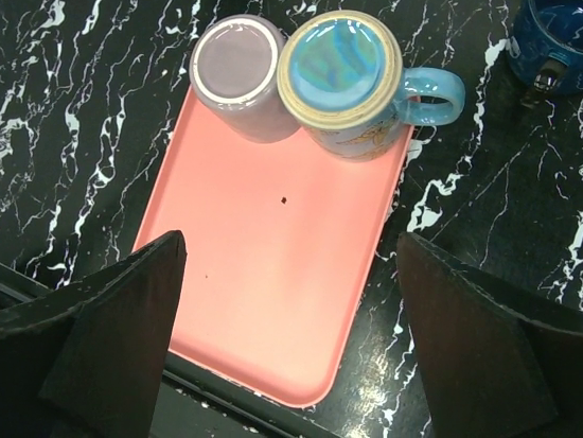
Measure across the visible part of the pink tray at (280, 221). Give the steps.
Actual size ~ 22.3 cm
Edge pixels: (215, 371), (290, 138)
Size in pixels = sqrt((290 - 215)**2 + (371 - 138)**2) = 245 px
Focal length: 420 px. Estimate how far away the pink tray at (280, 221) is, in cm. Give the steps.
Distance = focal length * actual size / size in pixels = 420 * 22.3 / 245 = 38.2 cm
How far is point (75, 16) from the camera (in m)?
0.48
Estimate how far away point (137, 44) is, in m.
0.45
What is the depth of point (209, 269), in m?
0.39
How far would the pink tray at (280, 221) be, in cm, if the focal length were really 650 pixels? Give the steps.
Distance = focal length * actual size / size in pixels = 650 * 22.3 / 245 = 59.2 cm
